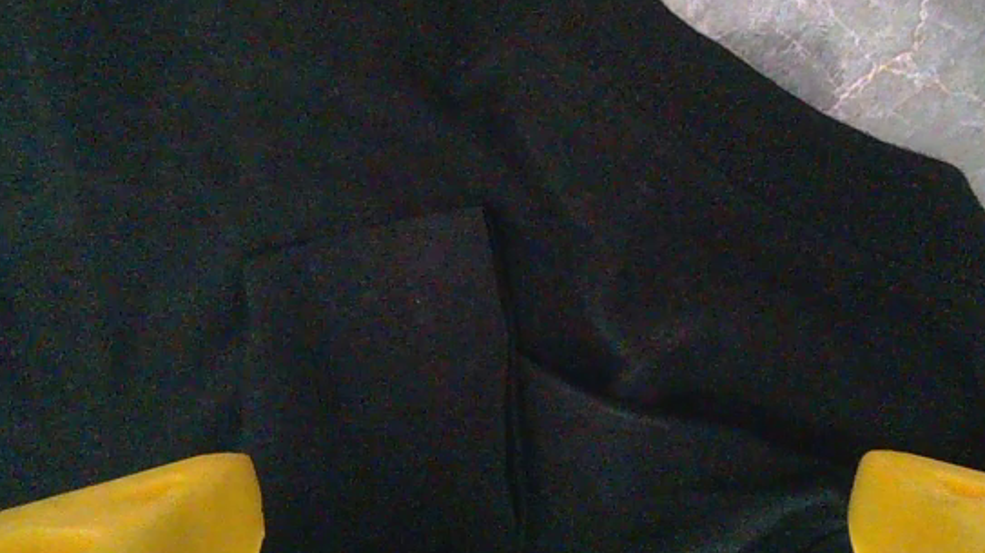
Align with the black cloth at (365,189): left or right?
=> Hmm, left.
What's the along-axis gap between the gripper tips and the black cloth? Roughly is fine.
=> 89 millimeters more.
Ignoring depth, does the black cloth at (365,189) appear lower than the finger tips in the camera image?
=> No.
